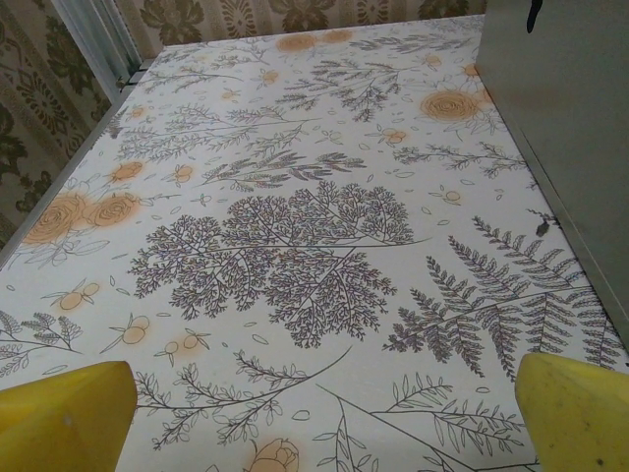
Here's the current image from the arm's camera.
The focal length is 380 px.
In this image, the depth of pixel <560, 134> is roughly 7.4 inches.
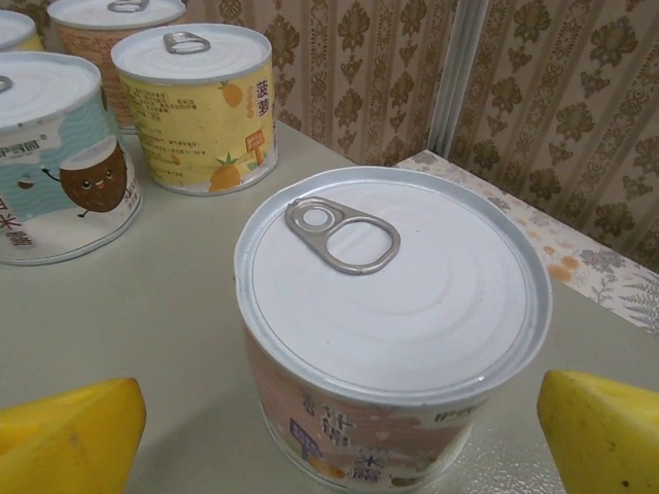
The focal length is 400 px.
In this image, the depth of pixel <0, 127> is roughly 5.3 inches.
